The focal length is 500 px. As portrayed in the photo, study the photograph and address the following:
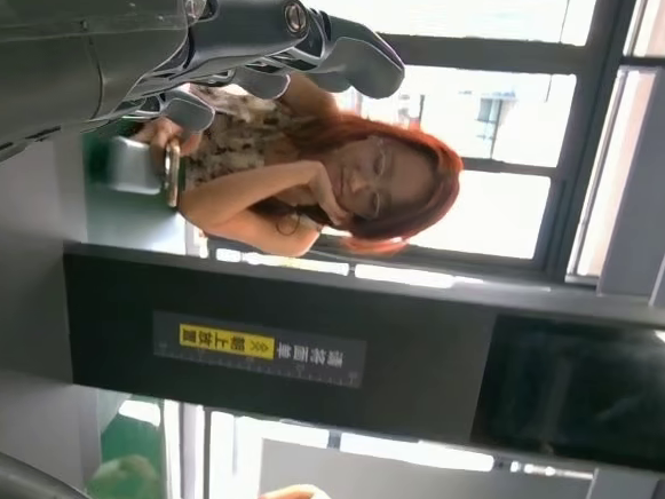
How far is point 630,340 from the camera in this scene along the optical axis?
365mm

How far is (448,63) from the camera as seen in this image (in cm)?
181.6

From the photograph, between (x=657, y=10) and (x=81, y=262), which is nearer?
(x=81, y=262)

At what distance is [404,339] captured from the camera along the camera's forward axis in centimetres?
37.4

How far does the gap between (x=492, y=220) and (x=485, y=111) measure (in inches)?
15.91

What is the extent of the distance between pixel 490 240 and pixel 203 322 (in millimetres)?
1738

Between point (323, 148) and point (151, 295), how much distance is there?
407mm

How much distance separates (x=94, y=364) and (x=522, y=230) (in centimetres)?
180.1

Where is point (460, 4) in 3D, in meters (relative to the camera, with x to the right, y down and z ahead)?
(0.441, -0.856, 1.758)

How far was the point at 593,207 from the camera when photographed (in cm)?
189.4

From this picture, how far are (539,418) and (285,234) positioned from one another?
0.463m

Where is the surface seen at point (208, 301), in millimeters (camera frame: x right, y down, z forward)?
(-96, 40, 375)

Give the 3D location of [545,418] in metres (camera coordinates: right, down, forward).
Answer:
(0.154, 0.123, 0.383)

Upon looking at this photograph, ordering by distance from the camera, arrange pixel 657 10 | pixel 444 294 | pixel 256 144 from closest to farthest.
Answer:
pixel 444 294, pixel 256 144, pixel 657 10

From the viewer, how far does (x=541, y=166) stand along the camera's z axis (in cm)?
188.0

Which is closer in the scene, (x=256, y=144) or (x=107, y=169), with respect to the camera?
(x=107, y=169)

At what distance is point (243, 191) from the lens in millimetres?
688

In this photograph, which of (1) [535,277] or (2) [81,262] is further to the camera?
(1) [535,277]

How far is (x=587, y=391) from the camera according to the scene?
37.6 cm

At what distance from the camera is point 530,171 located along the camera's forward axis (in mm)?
1889

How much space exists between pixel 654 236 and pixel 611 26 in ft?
2.380

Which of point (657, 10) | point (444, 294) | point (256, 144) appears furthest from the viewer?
point (657, 10)

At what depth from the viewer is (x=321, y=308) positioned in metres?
0.372
